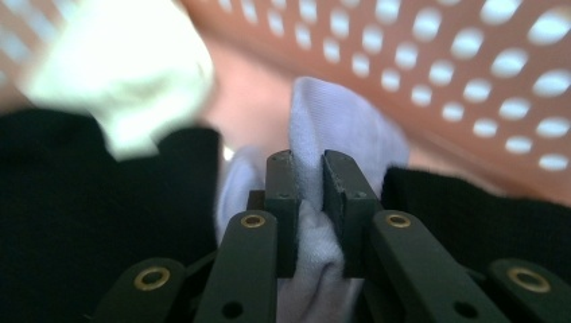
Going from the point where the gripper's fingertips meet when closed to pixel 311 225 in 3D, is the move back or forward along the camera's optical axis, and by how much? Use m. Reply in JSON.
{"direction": "back", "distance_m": 0.028}

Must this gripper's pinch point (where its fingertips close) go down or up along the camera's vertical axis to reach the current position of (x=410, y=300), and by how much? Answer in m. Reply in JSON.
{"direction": "down", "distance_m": 0.019}

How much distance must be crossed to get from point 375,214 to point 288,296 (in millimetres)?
32

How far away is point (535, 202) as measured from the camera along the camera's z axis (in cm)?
10.4

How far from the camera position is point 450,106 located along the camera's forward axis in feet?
0.40

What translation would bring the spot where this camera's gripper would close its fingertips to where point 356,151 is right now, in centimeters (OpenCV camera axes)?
(1.9, -1.0, 0.2)

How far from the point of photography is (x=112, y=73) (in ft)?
0.43

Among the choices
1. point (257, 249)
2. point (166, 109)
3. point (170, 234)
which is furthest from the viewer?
point (166, 109)

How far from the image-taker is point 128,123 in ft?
0.43

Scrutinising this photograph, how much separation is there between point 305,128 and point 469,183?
0.07 m

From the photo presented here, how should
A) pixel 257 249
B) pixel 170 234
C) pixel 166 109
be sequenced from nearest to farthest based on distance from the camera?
pixel 257 249
pixel 170 234
pixel 166 109

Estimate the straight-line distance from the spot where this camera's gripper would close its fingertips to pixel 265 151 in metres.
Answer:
0.04

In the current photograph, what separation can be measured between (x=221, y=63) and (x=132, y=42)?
1.71 inches

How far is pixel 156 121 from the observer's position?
0.13m

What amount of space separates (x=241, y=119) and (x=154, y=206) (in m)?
0.06

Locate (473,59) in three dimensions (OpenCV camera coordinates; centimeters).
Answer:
(6.6, -3.6, 10.2)

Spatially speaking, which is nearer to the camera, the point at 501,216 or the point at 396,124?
the point at 501,216

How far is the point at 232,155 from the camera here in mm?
133

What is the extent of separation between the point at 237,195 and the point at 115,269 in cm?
4.5

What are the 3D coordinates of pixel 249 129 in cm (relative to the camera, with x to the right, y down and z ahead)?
(-1.8, -1.6, 14.7)

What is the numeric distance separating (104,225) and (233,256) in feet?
0.21

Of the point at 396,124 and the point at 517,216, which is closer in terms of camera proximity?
the point at 517,216

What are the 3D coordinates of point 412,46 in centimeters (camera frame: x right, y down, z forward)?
(4.8, -4.3, 11.0)

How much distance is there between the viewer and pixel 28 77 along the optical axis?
0.14m

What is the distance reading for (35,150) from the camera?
0.13 m

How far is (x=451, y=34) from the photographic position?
99 mm

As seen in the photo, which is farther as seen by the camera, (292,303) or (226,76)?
(226,76)
